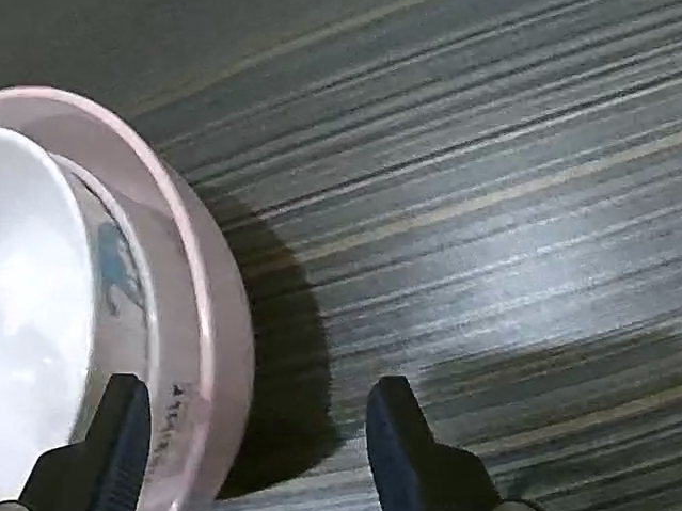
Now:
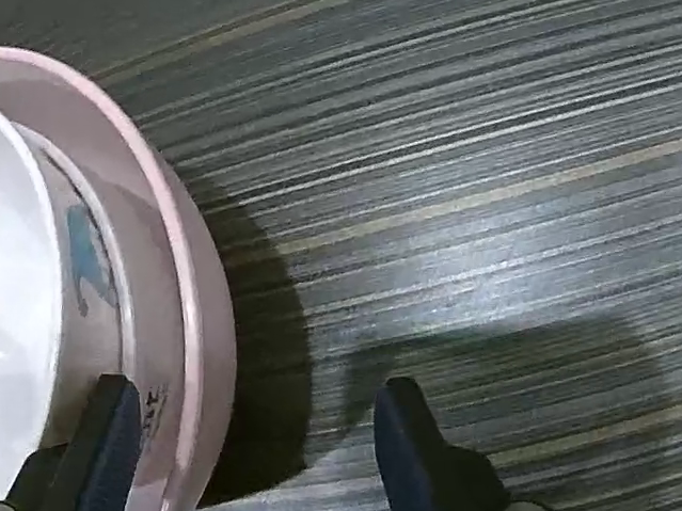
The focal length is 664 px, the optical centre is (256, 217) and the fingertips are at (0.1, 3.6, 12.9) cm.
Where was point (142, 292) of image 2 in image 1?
[167, 300]
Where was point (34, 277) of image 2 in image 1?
[72, 291]
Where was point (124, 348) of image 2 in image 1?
[150, 350]
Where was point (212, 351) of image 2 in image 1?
[229, 353]
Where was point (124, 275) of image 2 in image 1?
[151, 285]
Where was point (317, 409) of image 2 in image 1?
[335, 402]
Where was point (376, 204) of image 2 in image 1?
[384, 212]
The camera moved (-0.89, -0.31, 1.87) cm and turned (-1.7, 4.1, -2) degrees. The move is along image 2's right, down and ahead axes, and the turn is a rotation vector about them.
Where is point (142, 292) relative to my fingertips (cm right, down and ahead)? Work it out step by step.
In image 1: (167, 300)
Lens distortion: small
Without the rotation = (167, 300) rotated by (1.7, -4.1, 2) degrees = (116, 277)
Disparity in x = 116 - 142 = -26 px
Pixels from centre = 116 - 256 = -140 px
Depth = (focal length · move right - pixels from centre · move ahead) / disparity = (664 · (-0.89) - (-140) · 1.87) / (-26) = (-590.96 - (-261.8)) / (-26) = -329.16 / (-26) = 12.7 cm
Right of the camera = (x - centre x) · depth / focal length = (142 - 256) · 12.7 / 664 = -2.2 cm
Down from the camera = (y - centre y) · depth / focal length = (292 - 217) · 12.7 / 664 = 1.4 cm
Offset = (right, down, depth) - fingertips = (-2.2, 1.4, 12.7) - (0.1, 3.6, 12.9) = (-2.3, -2.2, -0.2) cm
If I closed now, would that point be between the fingertips? no
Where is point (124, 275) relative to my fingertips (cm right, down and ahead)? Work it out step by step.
In image 1: (151, 285)
Lens distortion: small
Without the rotation = (151, 285) rotated by (1.7, -4.1, 2) degrees = (100, 261)
Disparity in x = 100 - 124 = -24 px
Pixels from centre = 100 - 256 = -156 px
Depth = (focal length · move right - pixels from centre · move ahead) / disparity = (664 · (-0.89) - (-156) · 1.87) / (-24) = (-590.96 - (-291.72)) / (-24) = -299.24 / (-24) = 12.5 cm
Right of the camera = (x - centre x) · depth / focal length = (124 - 256) · 12.5 / 664 = -2.5 cm
Down from the camera = (y - centre y) · depth / focal length = (275 - 217) · 12.5 / 664 = 1.1 cm
Offset = (right, down, depth) - fingertips = (-2.5, 1.1, 12.5) - (0.1, 3.6, 12.9) = (-2.6, -2.5, -0.4) cm
If I closed now, would that point be between the fingertips? no
